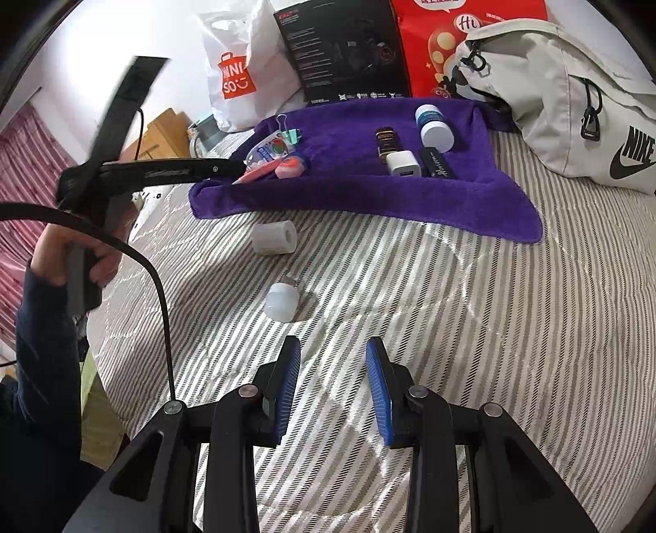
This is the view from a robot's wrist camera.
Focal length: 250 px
**Find the striped grey-and-white bedcover and give the pixel.**
(451, 295)

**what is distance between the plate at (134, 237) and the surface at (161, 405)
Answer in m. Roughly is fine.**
Plate not visible.

**Say how far the surface at (176, 425) is from the surface at (545, 243). Answer in m. Roughly is fine.**
0.26 meters.

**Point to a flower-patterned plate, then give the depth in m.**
No flower-patterned plate in view.

